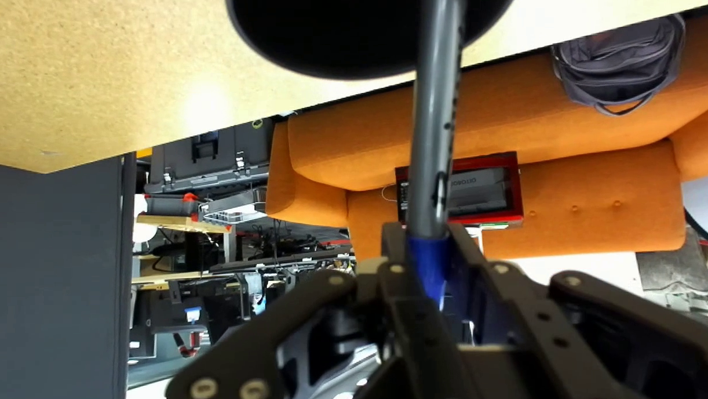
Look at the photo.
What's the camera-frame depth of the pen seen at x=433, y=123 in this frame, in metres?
0.144 m from the camera.
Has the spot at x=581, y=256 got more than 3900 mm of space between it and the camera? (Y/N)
N.
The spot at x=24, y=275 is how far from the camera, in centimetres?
About 55.2 cm from the camera.
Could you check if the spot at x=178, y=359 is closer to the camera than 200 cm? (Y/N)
N.
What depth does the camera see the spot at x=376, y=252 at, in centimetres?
Estimated at 231.3 cm.
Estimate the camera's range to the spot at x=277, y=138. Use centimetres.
I'd estimate 200.0 cm.
